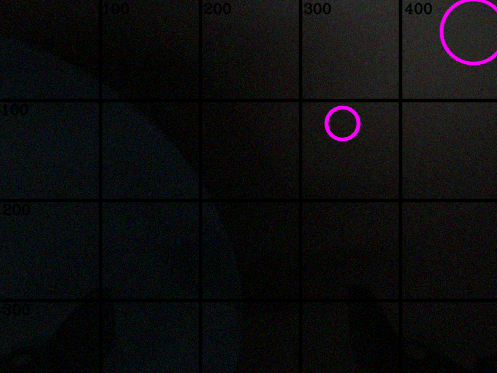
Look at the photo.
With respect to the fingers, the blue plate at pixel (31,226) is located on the left.
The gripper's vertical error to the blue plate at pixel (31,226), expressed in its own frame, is 26 mm up.
